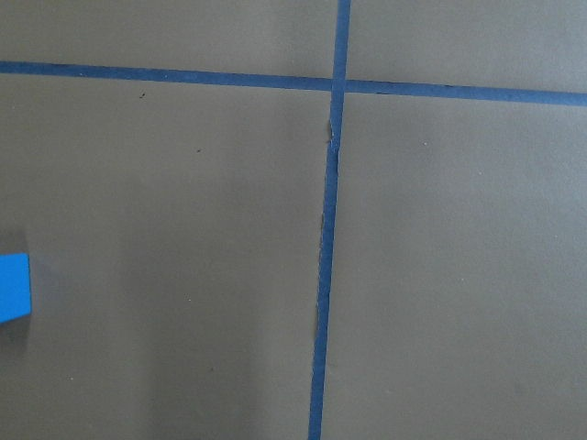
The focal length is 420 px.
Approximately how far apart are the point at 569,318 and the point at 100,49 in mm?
440

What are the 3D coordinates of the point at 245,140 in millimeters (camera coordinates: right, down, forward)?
(-40, -64, 346)

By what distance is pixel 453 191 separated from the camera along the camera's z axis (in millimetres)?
342

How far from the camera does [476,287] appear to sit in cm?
34.1

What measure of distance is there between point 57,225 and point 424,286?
30.4cm

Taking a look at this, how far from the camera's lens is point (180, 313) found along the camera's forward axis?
34.6 cm

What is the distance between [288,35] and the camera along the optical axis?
0.346 meters

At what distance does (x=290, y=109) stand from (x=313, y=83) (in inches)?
1.10

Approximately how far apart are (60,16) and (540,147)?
0.407 metres

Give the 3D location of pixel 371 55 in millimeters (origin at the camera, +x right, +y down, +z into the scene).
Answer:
(62, -132, 344)

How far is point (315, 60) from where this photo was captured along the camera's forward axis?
34.5 cm

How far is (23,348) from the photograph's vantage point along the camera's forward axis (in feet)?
1.147

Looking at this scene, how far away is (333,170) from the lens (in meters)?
0.344

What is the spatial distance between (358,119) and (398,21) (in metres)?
0.086

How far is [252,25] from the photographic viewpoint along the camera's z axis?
34.6 cm

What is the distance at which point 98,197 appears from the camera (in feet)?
1.144

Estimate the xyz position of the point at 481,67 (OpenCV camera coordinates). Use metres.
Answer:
(0.151, -0.122, 0.341)

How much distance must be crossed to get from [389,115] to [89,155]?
0.812ft
